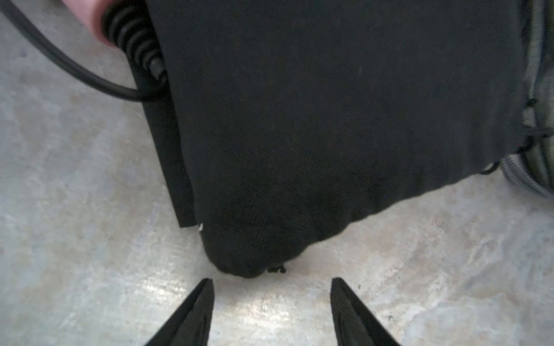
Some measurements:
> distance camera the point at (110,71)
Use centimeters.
It's about 10.7 cm away.
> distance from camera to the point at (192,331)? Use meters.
That's 0.068 m.
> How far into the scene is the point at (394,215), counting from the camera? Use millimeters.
140 mm, roughly.
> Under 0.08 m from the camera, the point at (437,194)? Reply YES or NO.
NO
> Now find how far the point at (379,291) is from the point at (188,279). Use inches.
That's roughly 5.1 in.
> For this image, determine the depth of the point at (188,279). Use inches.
It's roughly 4.4 in from the lens.
